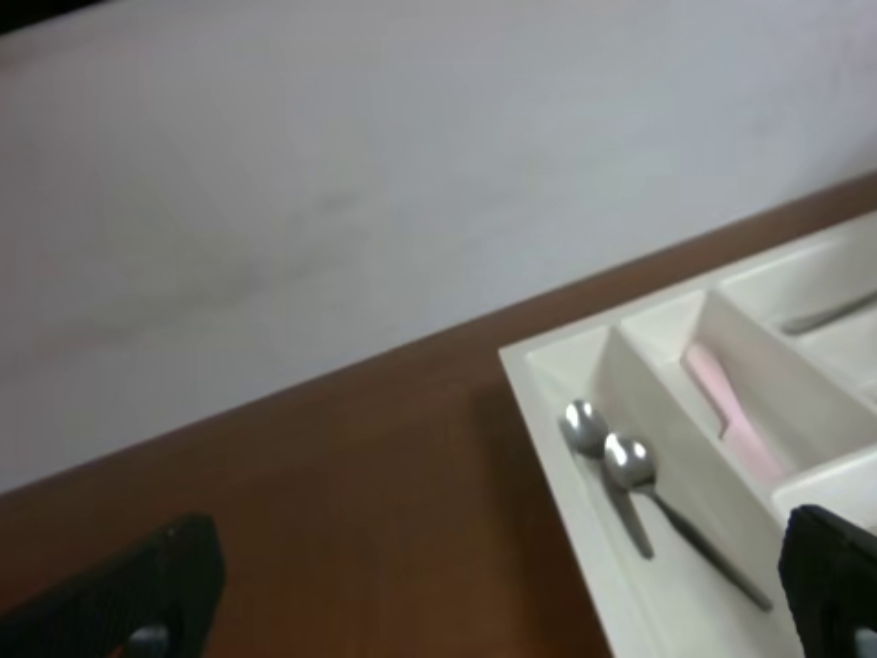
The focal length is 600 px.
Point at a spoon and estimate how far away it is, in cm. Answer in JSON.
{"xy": [633, 468], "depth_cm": 36.9}
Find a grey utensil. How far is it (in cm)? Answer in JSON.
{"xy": [583, 423], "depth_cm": 41.5}
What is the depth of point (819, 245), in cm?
46.8
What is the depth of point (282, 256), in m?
0.586
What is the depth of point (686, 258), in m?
0.626
